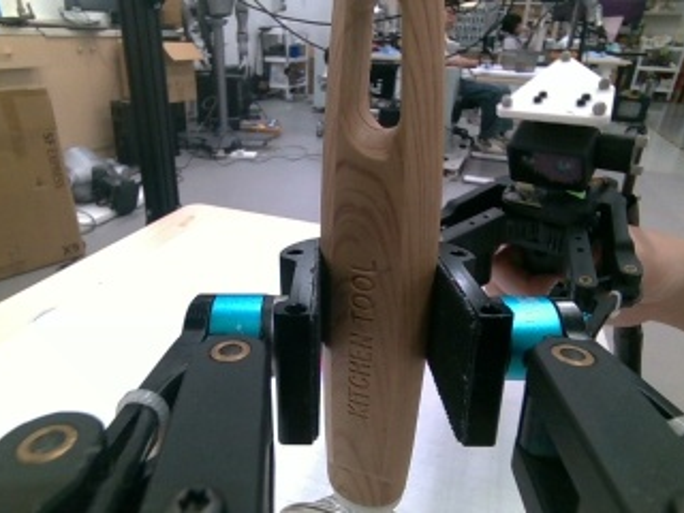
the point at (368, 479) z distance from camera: 11.4 cm
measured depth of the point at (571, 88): 23.9 cm
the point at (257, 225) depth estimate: 65.2 cm
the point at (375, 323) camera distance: 9.4 cm
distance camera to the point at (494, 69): 308.3 cm
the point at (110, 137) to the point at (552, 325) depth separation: 301.0 cm
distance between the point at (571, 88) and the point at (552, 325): 20.2 cm
